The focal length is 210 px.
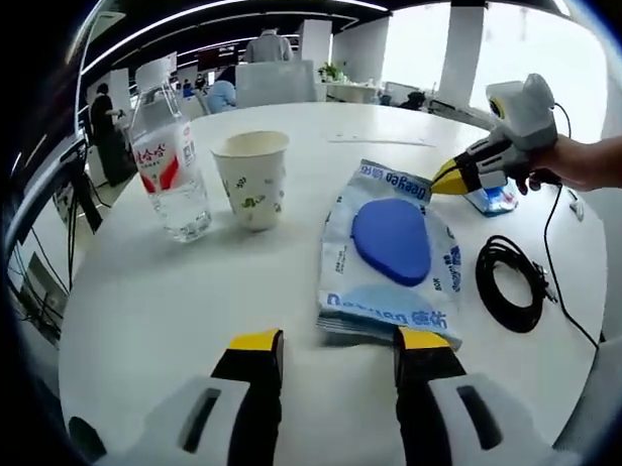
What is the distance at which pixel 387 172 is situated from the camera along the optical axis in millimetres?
246

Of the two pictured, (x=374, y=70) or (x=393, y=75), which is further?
(x=374, y=70)

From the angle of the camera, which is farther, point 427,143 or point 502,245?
point 427,143

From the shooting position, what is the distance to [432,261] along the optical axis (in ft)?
0.548

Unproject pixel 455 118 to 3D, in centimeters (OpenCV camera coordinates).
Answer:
(163.8, -137.2, 179.7)

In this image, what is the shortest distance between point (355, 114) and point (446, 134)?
332 millimetres

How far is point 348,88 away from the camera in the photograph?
3.444m

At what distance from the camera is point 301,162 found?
0.324m

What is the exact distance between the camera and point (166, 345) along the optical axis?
117 millimetres

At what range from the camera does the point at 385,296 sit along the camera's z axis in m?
0.144

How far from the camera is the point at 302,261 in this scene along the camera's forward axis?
179 millimetres

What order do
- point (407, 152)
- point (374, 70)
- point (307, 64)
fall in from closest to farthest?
point (407, 152)
point (307, 64)
point (374, 70)

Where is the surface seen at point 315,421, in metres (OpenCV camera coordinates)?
(-0.001, 0.108, 0.088)

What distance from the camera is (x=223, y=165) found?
15.5 cm

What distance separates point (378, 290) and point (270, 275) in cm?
8.5

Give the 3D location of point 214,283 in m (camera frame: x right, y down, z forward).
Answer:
(-0.081, 0.041, 0.161)

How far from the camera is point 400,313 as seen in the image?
0.131 m

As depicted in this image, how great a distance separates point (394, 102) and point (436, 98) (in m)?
0.745

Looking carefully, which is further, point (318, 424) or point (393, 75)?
point (393, 75)

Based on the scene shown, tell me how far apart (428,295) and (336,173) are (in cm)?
20.9

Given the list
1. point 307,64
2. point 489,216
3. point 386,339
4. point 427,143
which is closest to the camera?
point 386,339

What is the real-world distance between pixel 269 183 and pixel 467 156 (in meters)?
0.228

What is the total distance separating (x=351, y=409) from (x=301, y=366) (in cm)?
4.2
